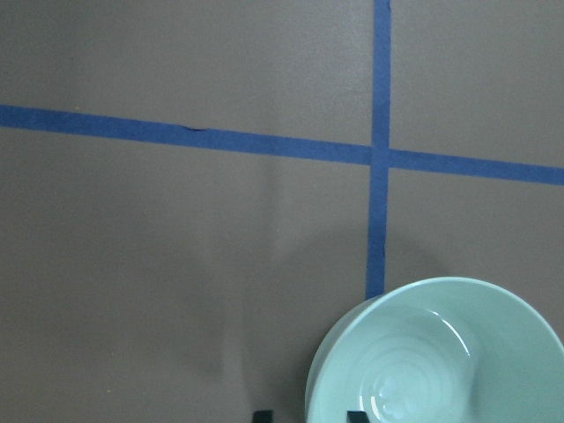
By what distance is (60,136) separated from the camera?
0.612 ft

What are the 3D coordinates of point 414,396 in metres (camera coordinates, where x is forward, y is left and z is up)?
(0.202, -0.066, -0.091)

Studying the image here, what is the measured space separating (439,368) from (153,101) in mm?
192

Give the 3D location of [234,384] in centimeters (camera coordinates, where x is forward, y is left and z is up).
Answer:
(19.1, 2.2, -8.0)

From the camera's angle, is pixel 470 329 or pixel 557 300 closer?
pixel 470 329

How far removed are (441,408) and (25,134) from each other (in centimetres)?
23.7

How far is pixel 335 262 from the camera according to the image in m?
0.20

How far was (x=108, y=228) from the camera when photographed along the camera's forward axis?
0.19 m

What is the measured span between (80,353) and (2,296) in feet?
0.14

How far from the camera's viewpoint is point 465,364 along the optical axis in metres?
0.20

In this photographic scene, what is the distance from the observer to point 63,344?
18.0 centimetres

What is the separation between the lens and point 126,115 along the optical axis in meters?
0.19

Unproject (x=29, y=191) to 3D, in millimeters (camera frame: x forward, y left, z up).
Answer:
(182, 113, 10)

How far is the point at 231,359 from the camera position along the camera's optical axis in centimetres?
19.2

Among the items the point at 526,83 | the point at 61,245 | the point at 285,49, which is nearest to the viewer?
the point at 61,245

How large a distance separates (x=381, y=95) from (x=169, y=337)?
0.16 metres

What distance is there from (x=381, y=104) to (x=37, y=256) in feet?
0.60

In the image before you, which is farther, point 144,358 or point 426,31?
point 426,31

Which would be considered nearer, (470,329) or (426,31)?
(470,329)

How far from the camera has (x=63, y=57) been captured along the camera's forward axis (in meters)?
0.19

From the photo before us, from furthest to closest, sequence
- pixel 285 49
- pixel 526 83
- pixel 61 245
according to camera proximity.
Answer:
1. pixel 526 83
2. pixel 285 49
3. pixel 61 245

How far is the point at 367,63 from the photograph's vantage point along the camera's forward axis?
217mm

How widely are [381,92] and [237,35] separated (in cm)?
8.0
